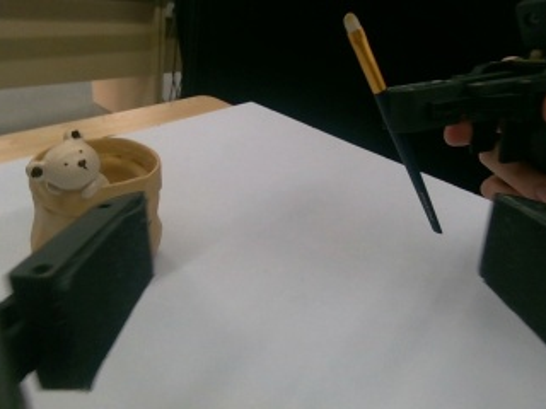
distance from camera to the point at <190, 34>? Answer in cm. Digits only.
144
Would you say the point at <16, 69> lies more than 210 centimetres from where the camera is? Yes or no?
no
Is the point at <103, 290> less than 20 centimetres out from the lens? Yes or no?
yes
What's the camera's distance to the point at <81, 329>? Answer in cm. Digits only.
7
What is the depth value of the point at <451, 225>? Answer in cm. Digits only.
40
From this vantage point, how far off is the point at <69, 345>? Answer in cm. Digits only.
6
